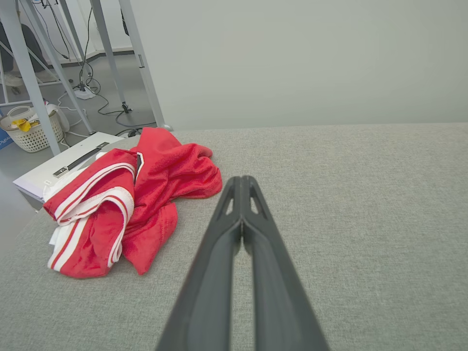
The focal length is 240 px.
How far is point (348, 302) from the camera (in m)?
0.189
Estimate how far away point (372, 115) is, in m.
0.591
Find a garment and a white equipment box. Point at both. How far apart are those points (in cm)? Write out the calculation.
Garment: pixel (175, 171), depth ≈ 27.7 cm
White equipment box: pixel (45, 174), depth ≈ 67.0 cm
Difference in the image plane ≈ 47.1 cm
Depth difference = 67.0 - 27.7 = 39.3 cm
Straight-line distance = sqrt(difference in the image plane^2 + depth difference^2) = sqrt(47.1^2 + 39.3^2) = 61.3 cm
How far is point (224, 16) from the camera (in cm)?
50.7
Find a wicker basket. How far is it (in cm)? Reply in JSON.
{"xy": [30, 139], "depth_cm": 102.3}
